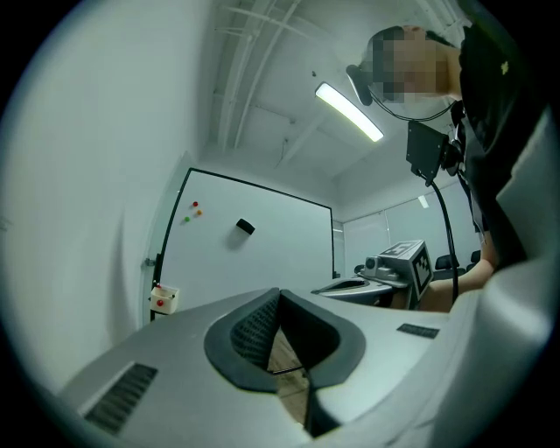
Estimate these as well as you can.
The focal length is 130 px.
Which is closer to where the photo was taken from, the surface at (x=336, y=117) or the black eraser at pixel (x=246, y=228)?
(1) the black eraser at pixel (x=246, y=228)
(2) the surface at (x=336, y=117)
(1)
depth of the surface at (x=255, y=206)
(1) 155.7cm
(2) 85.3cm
(2)
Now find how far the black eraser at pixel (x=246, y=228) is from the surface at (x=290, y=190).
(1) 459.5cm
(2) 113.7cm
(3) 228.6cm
(3)
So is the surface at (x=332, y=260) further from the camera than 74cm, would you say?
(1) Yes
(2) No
(1)
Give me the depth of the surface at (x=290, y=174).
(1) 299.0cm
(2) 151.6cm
(1)
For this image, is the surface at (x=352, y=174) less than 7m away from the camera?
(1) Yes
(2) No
(1)
